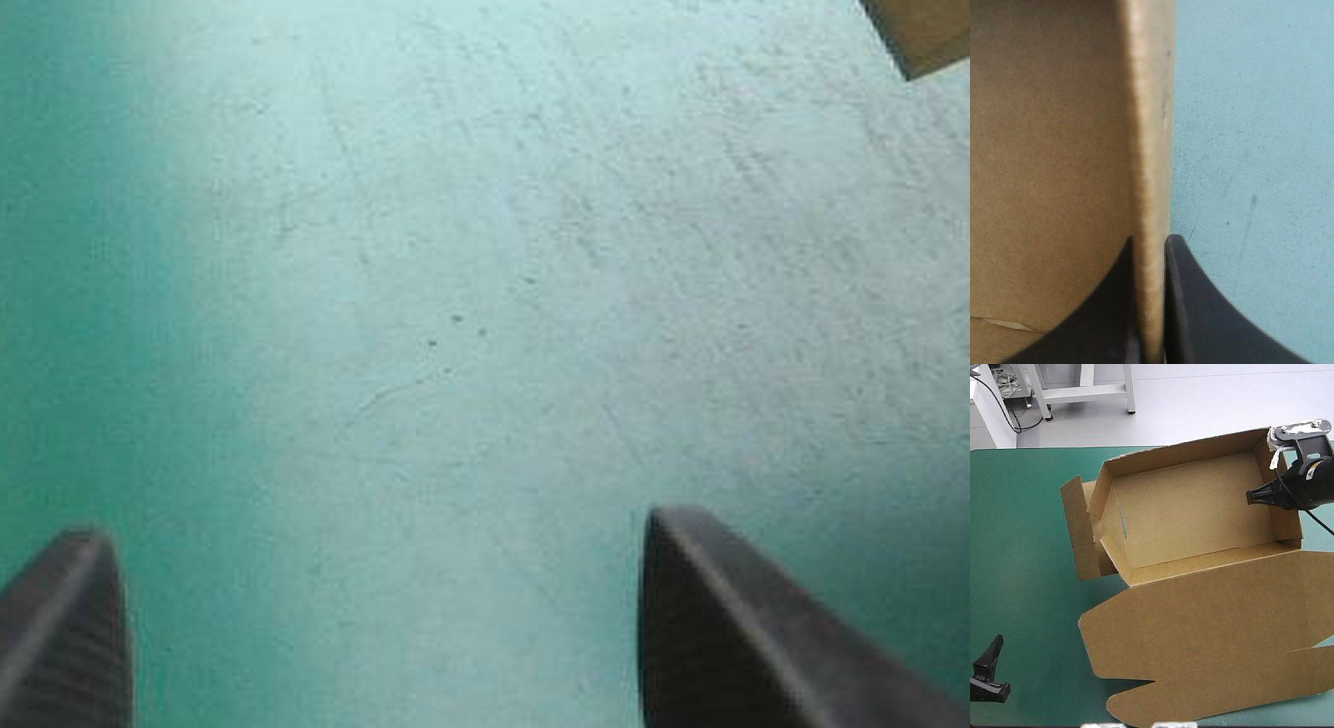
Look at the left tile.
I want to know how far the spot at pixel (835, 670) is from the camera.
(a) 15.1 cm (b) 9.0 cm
(b)
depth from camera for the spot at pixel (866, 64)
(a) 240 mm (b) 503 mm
(b)
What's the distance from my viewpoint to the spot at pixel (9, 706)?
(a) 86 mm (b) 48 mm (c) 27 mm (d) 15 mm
(a)
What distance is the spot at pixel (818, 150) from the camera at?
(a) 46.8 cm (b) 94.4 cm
(a)
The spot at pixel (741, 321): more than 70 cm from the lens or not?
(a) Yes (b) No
(b)
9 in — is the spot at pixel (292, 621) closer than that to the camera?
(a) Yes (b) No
(b)
